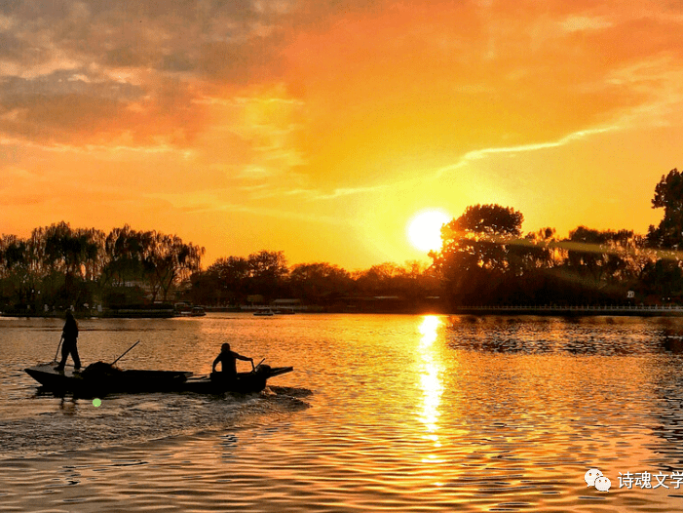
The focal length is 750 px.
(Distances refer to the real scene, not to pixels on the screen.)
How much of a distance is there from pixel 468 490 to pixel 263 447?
5503 mm

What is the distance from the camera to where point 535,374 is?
34.5m

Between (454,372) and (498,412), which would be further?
(454,372)

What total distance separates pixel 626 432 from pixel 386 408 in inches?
290

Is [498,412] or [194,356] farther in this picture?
[194,356]

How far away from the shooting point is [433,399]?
83.6 feet

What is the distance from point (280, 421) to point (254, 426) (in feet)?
2.90

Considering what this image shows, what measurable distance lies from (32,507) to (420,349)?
44.6m

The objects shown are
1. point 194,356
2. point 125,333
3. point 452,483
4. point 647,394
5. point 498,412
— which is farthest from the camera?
point 125,333

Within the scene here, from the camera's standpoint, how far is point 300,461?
14652 millimetres

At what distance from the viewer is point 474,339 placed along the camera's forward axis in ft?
218

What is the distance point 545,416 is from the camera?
20924mm

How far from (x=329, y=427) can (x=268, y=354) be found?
3121 centimetres

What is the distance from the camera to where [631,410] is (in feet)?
72.3

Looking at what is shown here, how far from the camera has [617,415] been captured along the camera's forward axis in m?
20.8

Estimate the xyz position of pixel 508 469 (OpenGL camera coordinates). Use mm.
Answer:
(3088, -3947, -13960)

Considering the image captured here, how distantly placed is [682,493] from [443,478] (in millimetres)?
3848

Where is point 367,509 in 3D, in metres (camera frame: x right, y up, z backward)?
(0.39, -3.74, -11.16)

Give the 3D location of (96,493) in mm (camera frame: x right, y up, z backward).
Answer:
(-3949, -3817, -12200)

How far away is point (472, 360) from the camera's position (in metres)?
44.1

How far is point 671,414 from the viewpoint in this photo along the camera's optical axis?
20.8m

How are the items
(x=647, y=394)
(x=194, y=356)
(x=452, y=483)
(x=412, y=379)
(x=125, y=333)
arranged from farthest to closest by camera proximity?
(x=125, y=333) → (x=194, y=356) → (x=412, y=379) → (x=647, y=394) → (x=452, y=483)

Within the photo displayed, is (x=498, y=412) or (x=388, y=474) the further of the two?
(x=498, y=412)
